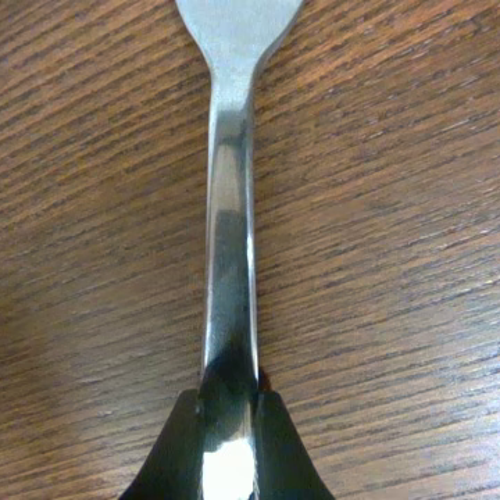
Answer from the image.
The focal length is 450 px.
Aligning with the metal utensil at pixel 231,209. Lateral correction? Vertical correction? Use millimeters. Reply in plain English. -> The alignment correction needed for the metal utensil at pixel 231,209 in the gripper frame is 1 mm to the right and 42 mm up.
